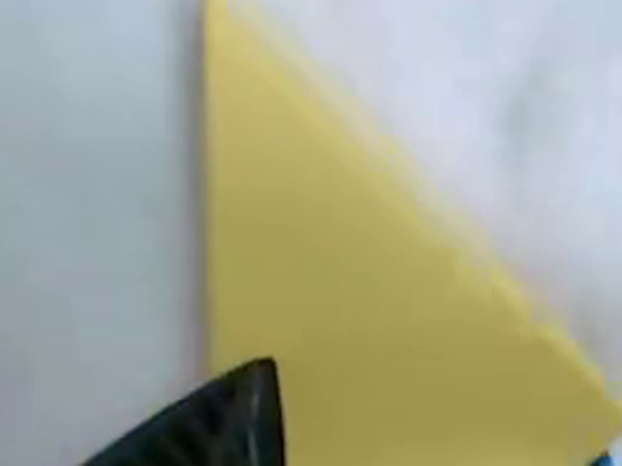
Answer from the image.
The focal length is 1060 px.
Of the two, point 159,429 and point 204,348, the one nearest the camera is point 159,429.
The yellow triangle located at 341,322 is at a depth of 12.4 cm.
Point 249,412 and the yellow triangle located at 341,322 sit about 1.7 cm from each other.
